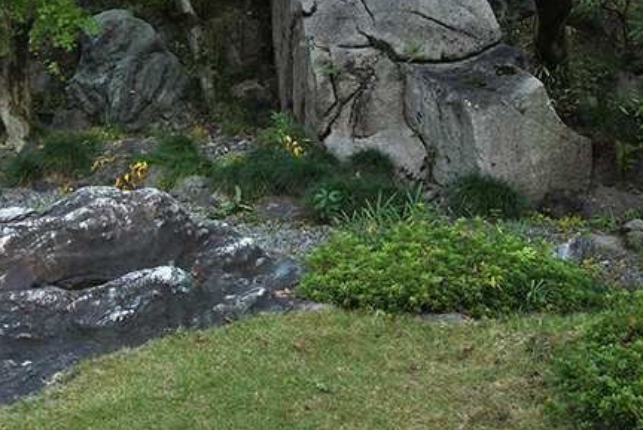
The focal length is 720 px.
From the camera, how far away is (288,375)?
3892 mm

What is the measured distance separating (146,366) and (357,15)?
5.66m

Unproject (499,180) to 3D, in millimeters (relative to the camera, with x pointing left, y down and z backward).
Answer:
(-1693, -344, -7119)

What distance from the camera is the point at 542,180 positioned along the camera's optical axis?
7.46 metres

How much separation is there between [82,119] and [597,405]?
9280mm

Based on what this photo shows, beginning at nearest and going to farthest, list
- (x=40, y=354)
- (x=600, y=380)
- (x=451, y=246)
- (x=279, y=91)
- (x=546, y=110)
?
(x=600, y=380) < (x=40, y=354) < (x=451, y=246) < (x=546, y=110) < (x=279, y=91)

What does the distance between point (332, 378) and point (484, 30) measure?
546 cm

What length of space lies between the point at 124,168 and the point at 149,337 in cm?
484

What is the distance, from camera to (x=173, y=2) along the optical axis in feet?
40.2

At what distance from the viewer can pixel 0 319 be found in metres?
4.23

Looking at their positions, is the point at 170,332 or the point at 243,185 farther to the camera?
the point at 243,185

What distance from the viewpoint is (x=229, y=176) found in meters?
7.66

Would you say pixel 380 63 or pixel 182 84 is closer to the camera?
pixel 380 63

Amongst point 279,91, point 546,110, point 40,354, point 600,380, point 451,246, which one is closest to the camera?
point 600,380

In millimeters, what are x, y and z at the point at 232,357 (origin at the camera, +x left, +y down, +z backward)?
(498, 785, -4082)

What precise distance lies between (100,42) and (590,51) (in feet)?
24.0

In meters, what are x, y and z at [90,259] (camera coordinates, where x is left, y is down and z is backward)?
(1.55, 0.30, -4.76)

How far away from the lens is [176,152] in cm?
886

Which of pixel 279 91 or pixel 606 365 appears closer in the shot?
pixel 606 365

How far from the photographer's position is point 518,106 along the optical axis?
734cm

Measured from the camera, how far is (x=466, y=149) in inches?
288

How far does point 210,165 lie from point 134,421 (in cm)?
523

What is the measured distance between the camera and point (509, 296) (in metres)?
4.74
